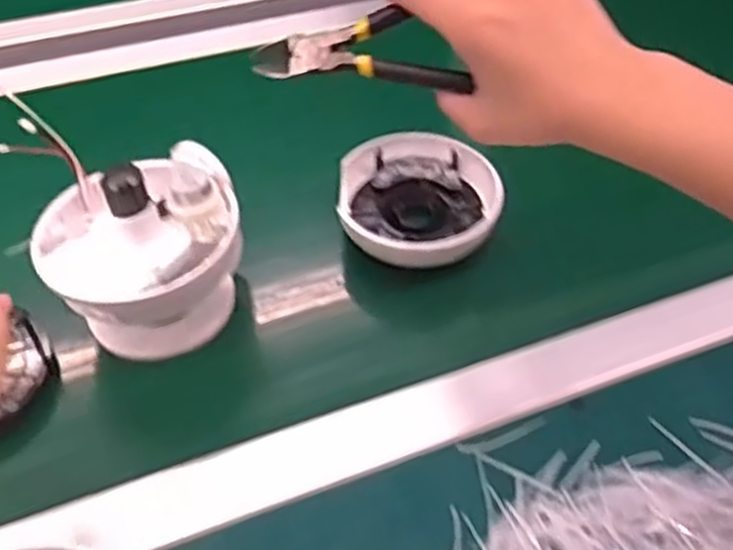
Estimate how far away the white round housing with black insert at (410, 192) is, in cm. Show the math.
Endpoints: (337, 200), (505, 200)
True size ≈ 12.1 cm
Apparent size = 505 - 337 = 168 px
Focal length ≈ 780 px
Depth = focal length * true size / apparent size = 780 * 12.1 / 168 = 56.2 cm
